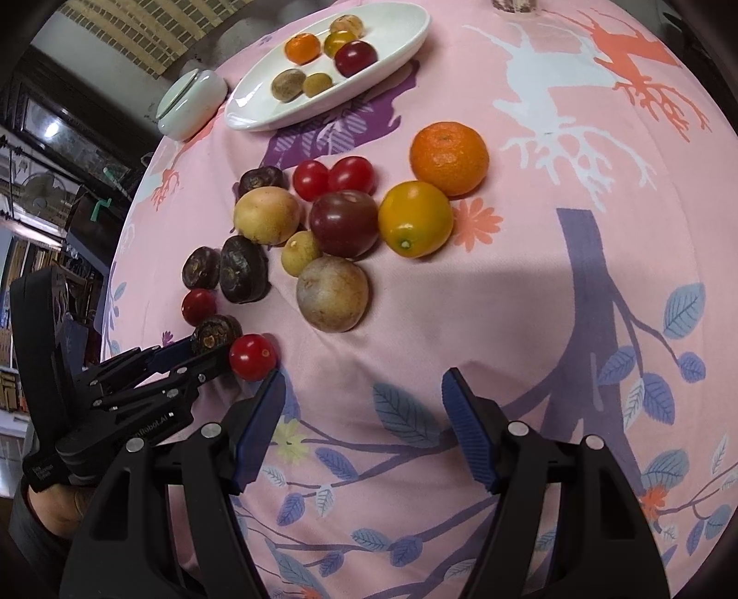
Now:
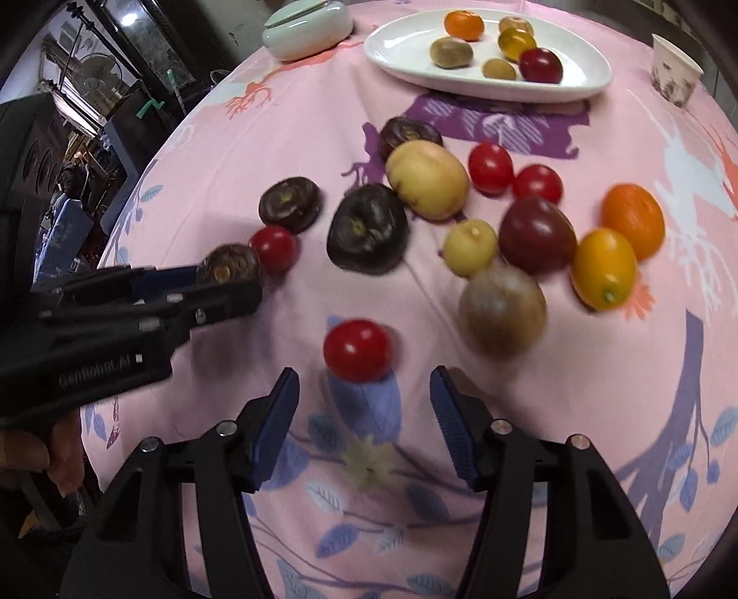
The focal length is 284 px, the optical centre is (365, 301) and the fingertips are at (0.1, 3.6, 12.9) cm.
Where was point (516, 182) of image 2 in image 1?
[329, 183]
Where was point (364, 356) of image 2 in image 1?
[253, 360]
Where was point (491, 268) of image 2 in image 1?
[305, 267]
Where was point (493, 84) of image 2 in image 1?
[316, 100]
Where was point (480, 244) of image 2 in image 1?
[299, 252]
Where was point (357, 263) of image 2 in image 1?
[240, 297]
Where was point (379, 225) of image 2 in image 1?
[239, 266]
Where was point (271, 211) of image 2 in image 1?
[189, 279]
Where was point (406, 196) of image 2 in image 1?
[249, 238]
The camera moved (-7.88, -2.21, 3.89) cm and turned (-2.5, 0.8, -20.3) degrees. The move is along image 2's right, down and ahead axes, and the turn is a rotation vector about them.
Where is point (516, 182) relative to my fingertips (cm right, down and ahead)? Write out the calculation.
Same point in image 1: (329, 183)
Lens distortion: too large to triangulate
Estimated depth ~ 12.8 cm
Right of the camera ~ 8.1 cm
Down from the camera ~ -6.4 cm
From the fingertips = (right, down, depth) - fingertips = (8.1, -6.4, 12.8) - (0.1, 3.6, 12.9) = (8.0, -10.0, -0.1) cm
Would the fingertips close on that exact spot? no
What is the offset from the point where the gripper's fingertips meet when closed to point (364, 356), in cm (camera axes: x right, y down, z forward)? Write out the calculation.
Same point in image 1: (253, 360)
Lens distortion: too large to triangulate
Estimated depth ~ 11.9 cm
Right of the camera = (x - centre x) * depth / focal length = (364 - 365) * 11.9 / 284 = 0.0 cm
Down from the camera = (y - centre y) * depth / focal length = (356 - 301) * 11.9 / 284 = 2.3 cm
From the fingertips = (right, down, depth) - fingertips = (0.0, 2.3, 11.9) - (0.1, 3.6, 12.9) = (-0.1, -1.3, -1.0) cm
Would the fingertips close on that exact spot? maybe
